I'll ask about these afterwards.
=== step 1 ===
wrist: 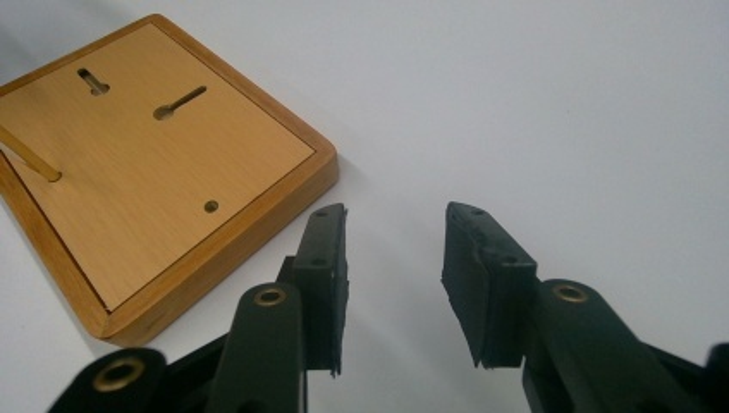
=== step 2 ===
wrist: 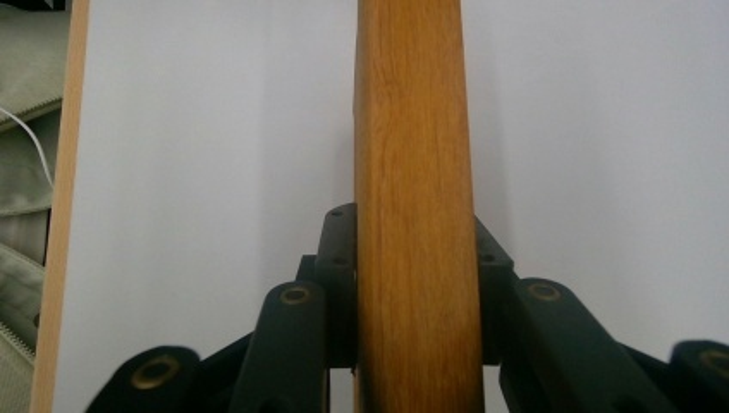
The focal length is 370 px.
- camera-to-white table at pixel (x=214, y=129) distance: 20.8 cm
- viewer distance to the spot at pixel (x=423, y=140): 7.8 cm
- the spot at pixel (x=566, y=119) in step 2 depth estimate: 20.3 cm
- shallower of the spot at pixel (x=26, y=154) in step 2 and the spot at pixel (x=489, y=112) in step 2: the spot at pixel (x=489, y=112) in step 2
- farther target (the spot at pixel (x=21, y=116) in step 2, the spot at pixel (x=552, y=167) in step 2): the spot at pixel (x=21, y=116) in step 2
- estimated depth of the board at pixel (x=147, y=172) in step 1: 16.6 cm
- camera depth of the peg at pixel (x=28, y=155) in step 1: 15.4 cm
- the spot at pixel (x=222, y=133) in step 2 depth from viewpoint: 20.7 cm
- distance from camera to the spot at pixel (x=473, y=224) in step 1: 8.8 cm
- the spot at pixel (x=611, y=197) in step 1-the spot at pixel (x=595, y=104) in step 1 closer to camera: the spot at pixel (x=611, y=197) in step 1
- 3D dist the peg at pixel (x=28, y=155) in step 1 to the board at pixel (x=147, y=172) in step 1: 4.4 cm
